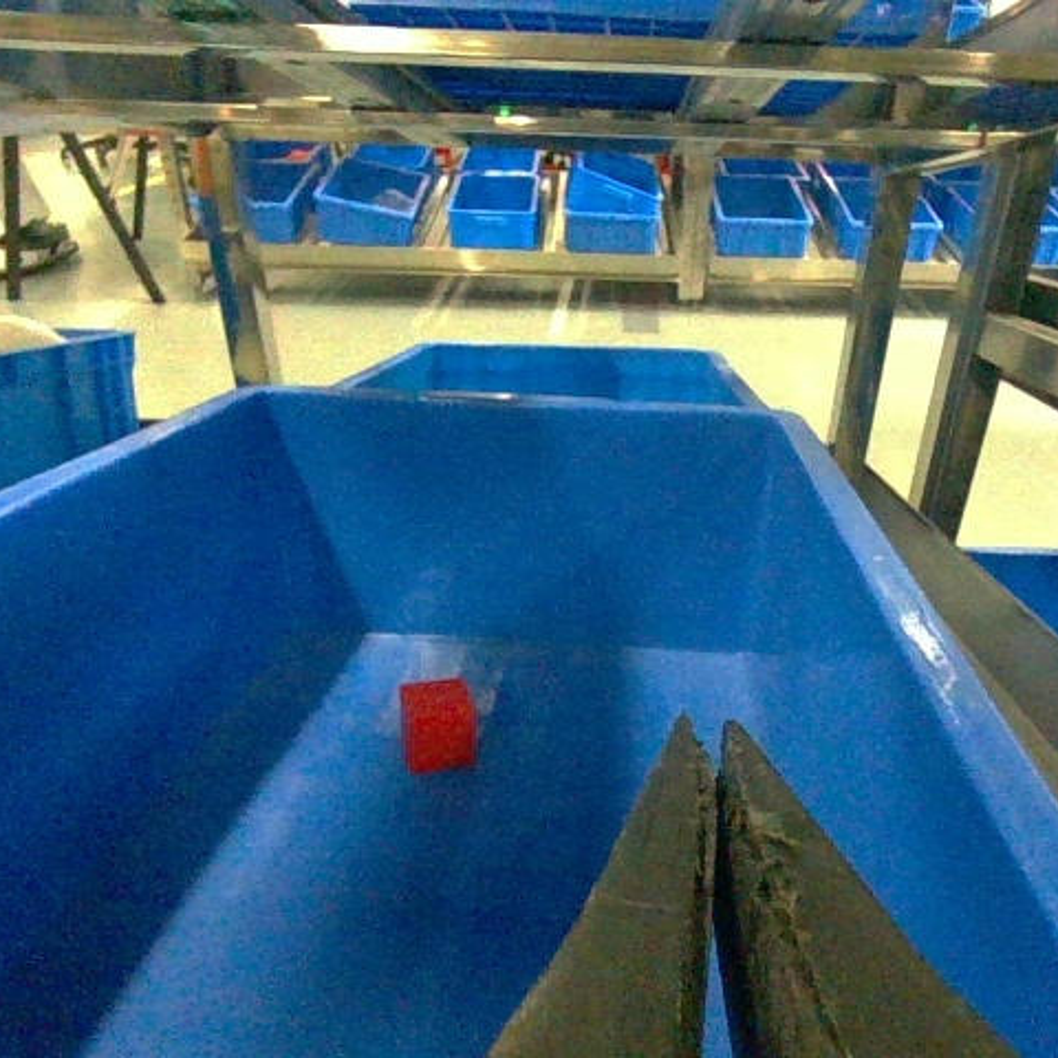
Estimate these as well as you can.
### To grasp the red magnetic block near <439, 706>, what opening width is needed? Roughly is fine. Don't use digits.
four centimetres

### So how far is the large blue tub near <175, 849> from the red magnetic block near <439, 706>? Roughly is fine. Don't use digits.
fourteen centimetres

